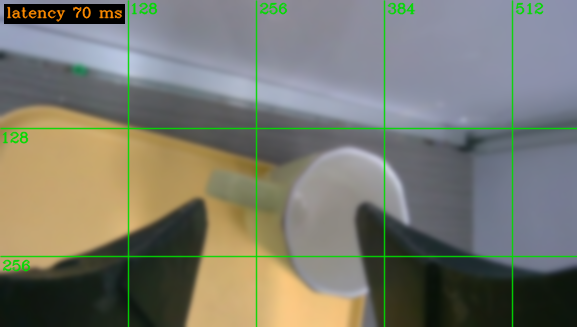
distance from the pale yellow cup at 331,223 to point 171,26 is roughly 0.170 m
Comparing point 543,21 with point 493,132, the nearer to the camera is point 543,21.
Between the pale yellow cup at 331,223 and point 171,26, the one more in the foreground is the pale yellow cup at 331,223.
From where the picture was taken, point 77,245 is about 0.209 m away.
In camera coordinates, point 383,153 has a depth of 0.333 m.
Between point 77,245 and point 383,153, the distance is 0.285 m.
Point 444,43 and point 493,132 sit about 0.237 m from each other.
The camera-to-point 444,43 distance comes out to 0.213 m.
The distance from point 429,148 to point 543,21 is 0.195 m.
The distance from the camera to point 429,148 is 0.363 m.
